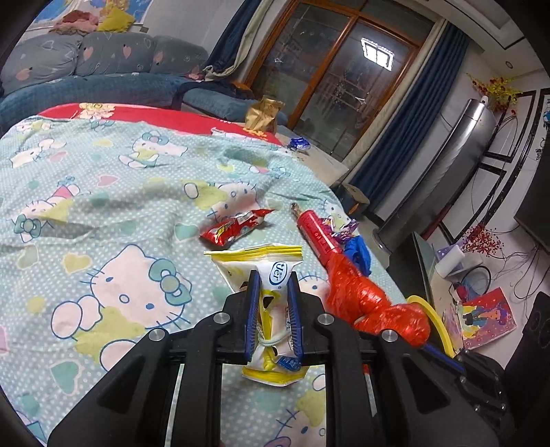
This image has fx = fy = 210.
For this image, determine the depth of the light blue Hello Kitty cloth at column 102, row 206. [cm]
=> About 16.4 centimetres.
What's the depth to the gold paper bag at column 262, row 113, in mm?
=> About 946 millimetres.
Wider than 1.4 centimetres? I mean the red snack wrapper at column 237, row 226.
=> Yes.
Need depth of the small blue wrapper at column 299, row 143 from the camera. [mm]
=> About 1268 millimetres.
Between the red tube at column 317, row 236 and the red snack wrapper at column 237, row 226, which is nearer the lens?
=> The red snack wrapper.
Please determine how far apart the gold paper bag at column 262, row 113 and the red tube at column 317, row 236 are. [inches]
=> About 34.5 inches.
